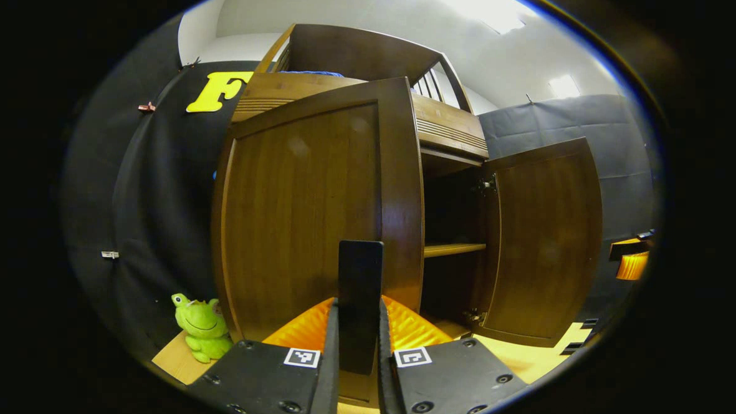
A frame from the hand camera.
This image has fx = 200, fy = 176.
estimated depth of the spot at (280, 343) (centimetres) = 7.2
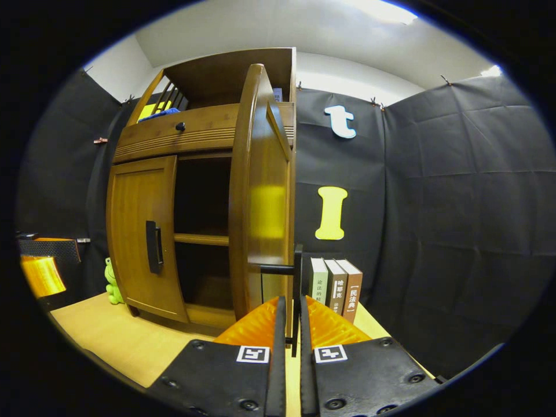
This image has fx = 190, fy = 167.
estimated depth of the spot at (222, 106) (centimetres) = 40.0
